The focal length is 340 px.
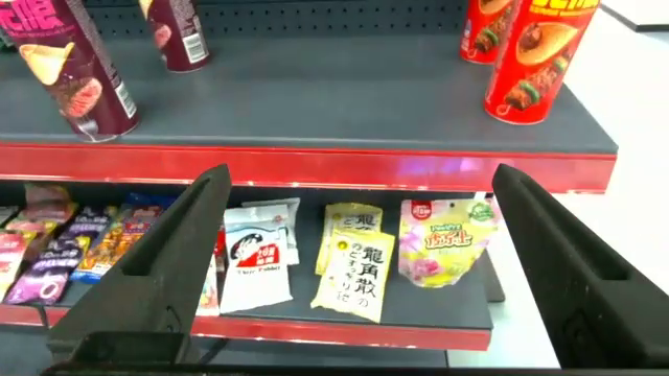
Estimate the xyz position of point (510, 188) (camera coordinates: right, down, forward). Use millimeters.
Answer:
(59, 0, 115)

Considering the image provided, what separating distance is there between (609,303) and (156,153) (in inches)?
15.09

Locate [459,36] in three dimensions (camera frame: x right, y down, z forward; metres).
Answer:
(0.201, -0.247, 0.554)

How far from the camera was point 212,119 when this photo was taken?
387 millimetres

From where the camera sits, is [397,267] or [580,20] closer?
[580,20]

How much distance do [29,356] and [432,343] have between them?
111.7 centimetres

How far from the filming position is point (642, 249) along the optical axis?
56.68 inches

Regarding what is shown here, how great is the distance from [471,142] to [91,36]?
369mm

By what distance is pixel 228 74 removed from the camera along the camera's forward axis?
47.8cm

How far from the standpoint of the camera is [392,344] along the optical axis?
0.663 meters

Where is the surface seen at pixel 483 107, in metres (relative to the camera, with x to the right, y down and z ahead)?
(0.169, -0.093, 0.390)

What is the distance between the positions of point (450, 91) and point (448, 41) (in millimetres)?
172

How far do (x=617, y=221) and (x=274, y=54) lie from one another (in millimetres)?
1726

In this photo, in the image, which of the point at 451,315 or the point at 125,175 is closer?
the point at 125,175

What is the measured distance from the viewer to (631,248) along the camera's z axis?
144.3cm

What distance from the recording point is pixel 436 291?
2.292 feet

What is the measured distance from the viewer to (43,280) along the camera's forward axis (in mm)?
727

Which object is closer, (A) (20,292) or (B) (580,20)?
(B) (580,20)

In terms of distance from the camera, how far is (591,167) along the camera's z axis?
0.334 m

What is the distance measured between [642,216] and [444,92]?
1.710 meters

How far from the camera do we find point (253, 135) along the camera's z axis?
35.9 centimetres

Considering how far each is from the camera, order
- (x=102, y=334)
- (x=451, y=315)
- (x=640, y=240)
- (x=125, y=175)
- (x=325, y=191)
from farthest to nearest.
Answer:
(x=640, y=240) → (x=325, y=191) → (x=451, y=315) → (x=125, y=175) → (x=102, y=334)

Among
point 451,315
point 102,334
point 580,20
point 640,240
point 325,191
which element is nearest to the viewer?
point 102,334
